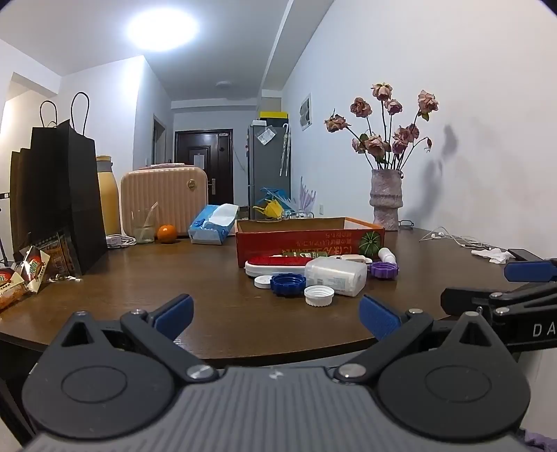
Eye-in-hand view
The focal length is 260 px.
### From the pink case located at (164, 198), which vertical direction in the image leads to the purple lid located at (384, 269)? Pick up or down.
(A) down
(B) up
(A)

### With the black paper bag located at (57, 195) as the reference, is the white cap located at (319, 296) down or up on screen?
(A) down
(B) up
(A)

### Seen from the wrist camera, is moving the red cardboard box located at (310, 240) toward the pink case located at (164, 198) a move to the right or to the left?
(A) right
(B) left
(B)

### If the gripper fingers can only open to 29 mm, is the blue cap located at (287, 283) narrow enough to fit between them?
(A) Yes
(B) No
(B)

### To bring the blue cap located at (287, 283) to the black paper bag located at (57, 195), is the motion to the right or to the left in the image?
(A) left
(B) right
(A)

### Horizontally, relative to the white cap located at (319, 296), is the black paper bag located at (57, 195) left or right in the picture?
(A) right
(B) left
(B)

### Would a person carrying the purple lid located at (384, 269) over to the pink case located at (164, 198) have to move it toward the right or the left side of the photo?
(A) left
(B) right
(A)

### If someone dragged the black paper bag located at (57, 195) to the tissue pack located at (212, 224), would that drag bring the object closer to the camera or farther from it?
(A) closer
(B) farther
(B)

